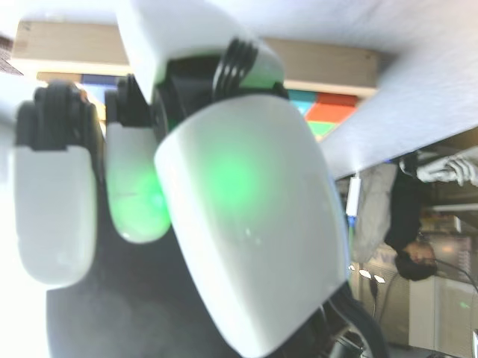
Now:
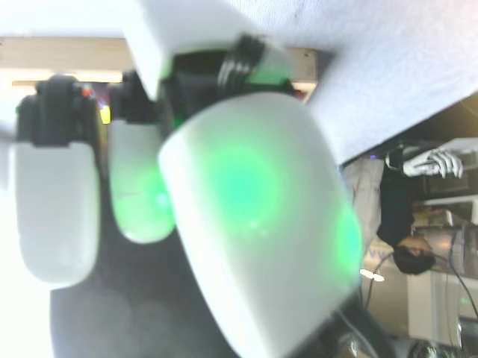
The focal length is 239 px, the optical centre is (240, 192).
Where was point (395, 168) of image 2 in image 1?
[409, 173]
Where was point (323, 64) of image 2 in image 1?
[380, 67]
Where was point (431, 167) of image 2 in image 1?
[446, 174]
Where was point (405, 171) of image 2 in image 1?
[418, 177]
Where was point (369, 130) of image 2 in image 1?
[405, 137]
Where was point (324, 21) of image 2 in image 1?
[399, 20]
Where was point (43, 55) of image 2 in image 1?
[75, 44]
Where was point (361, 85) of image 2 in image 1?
[414, 92]
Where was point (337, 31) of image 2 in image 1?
[409, 32]
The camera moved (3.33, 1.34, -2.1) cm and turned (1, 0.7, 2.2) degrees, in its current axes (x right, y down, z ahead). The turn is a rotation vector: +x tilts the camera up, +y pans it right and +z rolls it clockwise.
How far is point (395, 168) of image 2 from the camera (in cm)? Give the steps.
Same point in image 1: (409, 173)
Lens distortion: too large to triangulate
Depth ≈ 125.4 cm
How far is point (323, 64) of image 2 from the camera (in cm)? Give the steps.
Same point in image 1: (380, 67)
Lens distortion: too large to triangulate
Depth ≈ 21.0 cm
